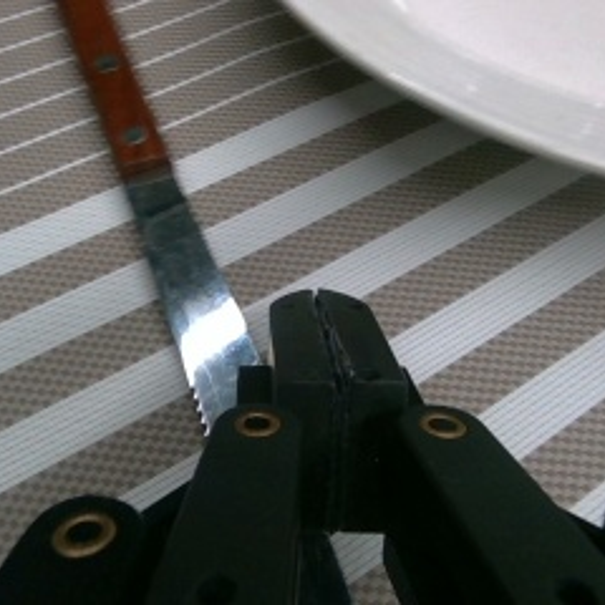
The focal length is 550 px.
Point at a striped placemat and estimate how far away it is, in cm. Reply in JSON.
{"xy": [581, 296], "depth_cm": 12.4}
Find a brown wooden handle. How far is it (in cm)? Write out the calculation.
Position in the image: (139, 149)
Opposite edges: (91, 91), (134, 75)
Size in pixels = √((134 - 91)² + (91 - 75)²) = 46 px
True size ≈ 1.2 cm
Depth = focal length · true size / size in pixels = 550 · 1.2 / 46 = 14.3 cm
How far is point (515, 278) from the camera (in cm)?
12.6
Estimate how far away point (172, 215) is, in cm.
12.9
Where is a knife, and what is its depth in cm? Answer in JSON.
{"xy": [218, 349], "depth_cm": 11.2}
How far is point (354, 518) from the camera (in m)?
0.08
